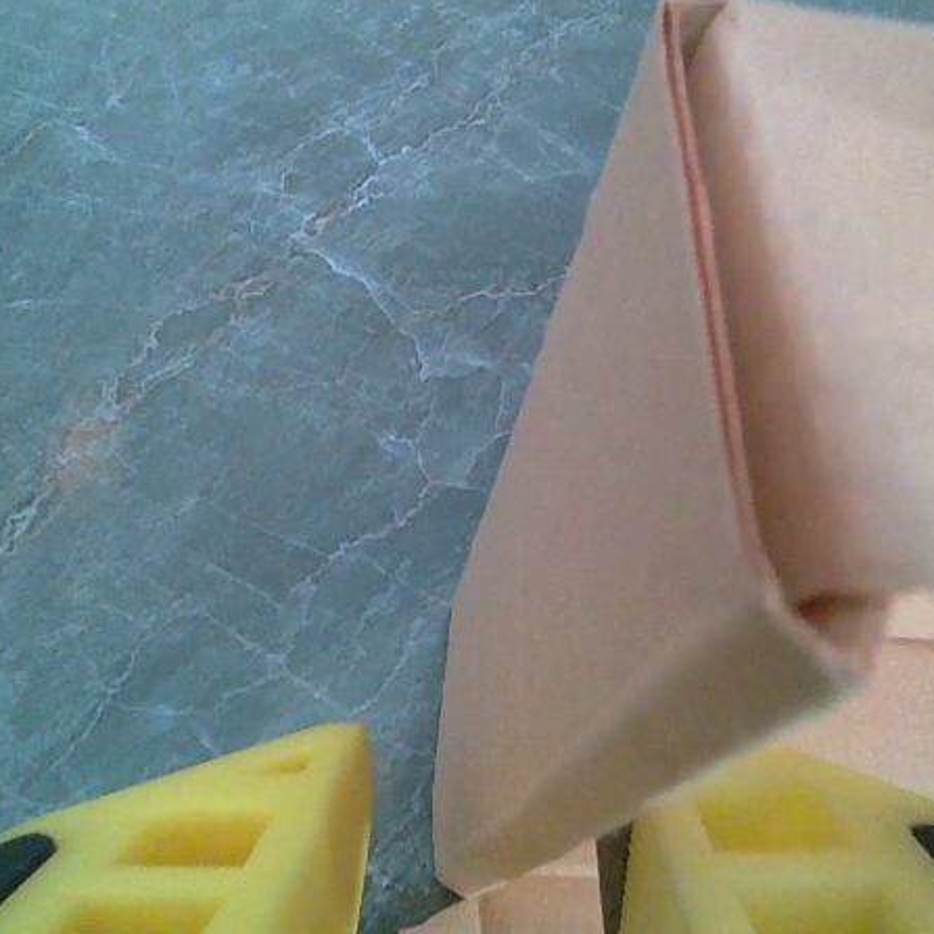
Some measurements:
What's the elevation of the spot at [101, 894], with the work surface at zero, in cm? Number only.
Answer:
5.4
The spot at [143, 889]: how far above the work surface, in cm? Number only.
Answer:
5.4
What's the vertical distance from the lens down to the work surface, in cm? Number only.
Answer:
12.5
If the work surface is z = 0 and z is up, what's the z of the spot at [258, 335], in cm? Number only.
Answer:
0.0
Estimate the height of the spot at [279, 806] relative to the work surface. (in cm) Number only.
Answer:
4.6
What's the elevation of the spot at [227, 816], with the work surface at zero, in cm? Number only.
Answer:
4.6
